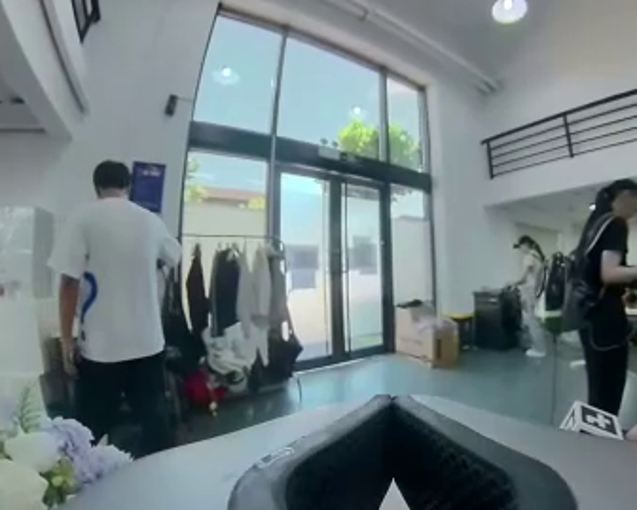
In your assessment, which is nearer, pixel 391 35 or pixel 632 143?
pixel 632 143

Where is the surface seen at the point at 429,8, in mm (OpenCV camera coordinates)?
(1729, -4424, 3889)

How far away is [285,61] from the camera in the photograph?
3.602m

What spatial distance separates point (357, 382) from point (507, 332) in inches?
95.20

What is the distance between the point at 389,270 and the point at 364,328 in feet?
3.061

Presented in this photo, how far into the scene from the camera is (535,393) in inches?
85.11

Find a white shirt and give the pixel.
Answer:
[116, 313]

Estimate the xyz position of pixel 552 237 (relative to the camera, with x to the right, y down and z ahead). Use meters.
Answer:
(5.905, -0.454, 5.771)

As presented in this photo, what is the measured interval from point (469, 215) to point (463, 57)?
2.979 meters

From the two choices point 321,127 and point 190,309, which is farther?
point 321,127

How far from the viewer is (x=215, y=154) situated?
10.428 feet

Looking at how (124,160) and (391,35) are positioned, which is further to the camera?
(391,35)

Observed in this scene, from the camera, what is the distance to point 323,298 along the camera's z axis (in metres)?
3.652

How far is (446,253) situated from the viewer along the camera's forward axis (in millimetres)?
4324

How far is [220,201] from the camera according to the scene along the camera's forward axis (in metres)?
3.187

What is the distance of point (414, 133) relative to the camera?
15.063 ft

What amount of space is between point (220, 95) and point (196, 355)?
2.866 meters

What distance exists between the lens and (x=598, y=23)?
2.539 metres
